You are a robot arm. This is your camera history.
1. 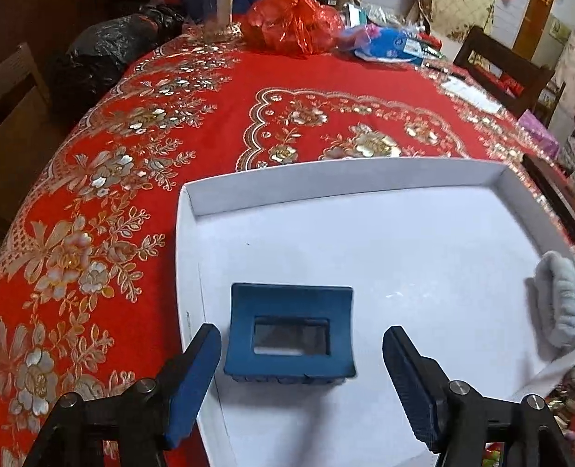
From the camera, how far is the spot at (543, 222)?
Approximately 21 cm

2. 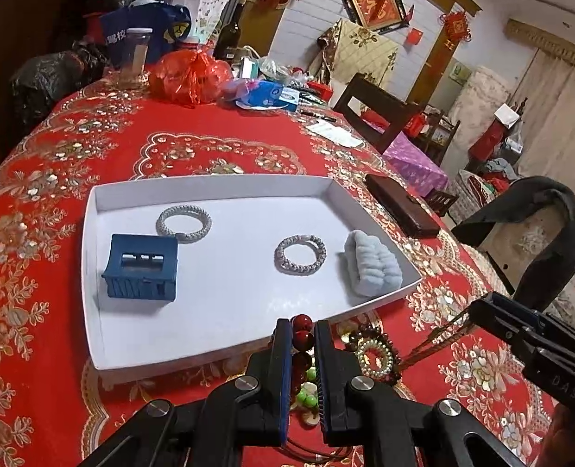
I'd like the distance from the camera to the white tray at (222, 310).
Approximately 24 cm

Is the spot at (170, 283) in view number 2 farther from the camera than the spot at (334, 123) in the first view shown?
Nope

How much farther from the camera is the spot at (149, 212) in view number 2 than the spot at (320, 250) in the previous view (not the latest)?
10 cm

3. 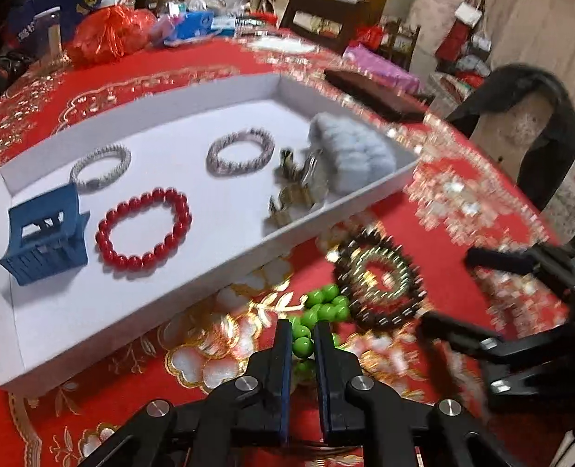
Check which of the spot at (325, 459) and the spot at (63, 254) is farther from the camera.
The spot at (63, 254)

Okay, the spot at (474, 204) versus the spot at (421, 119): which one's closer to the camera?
The spot at (474, 204)

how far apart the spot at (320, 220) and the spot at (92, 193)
Approximately 18 cm

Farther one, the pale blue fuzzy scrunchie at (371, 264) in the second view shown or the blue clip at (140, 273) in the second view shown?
The pale blue fuzzy scrunchie

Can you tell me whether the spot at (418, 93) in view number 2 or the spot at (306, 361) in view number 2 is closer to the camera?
The spot at (306, 361) in view number 2

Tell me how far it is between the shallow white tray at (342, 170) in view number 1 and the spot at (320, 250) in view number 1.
Approximately 7 cm

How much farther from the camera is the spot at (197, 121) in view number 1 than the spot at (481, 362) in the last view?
19 cm

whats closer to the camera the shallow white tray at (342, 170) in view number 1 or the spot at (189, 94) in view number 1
The shallow white tray at (342, 170) in view number 1

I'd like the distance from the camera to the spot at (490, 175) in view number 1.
Approximately 26 cm

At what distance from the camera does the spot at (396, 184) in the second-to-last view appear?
Approximately 55 cm

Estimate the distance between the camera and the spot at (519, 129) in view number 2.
Approximately 246 cm

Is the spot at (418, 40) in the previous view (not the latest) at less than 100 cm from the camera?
Nope

